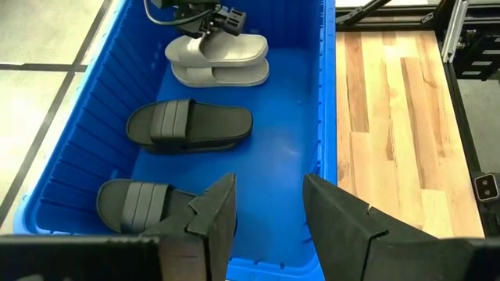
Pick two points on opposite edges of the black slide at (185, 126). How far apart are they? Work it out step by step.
True size ≈ 25.3 cm
Endpoints: (126, 126), (251, 126)
Apparent size = 251 - 126 = 125 px
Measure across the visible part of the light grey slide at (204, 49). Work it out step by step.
True size ≈ 23.9 cm
Endpoints: (165, 50), (267, 48)
Apparent size = sqrt((267 - 165)^2 + (50 - 48)^2) = 102 px
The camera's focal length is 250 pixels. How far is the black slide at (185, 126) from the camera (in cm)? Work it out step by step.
Distance from the camera = focal length * true size / apparent size = 250 * 25.3 / 125 = 50.6 cm
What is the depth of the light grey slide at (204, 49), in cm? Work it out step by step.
Distance from the camera = focal length * true size / apparent size = 250 * 23.9 / 102 = 58.6 cm
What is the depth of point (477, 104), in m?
1.34
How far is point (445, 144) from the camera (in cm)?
52.3
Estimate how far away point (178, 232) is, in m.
0.06
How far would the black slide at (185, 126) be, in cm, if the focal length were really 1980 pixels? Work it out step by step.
Distance from the camera = focal length * true size / apparent size = 1980 * 25.3 / 125 = 400.8 cm
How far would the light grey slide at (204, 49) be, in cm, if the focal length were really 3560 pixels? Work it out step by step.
Distance from the camera = focal length * true size / apparent size = 3560 * 23.9 / 102 = 834.2 cm
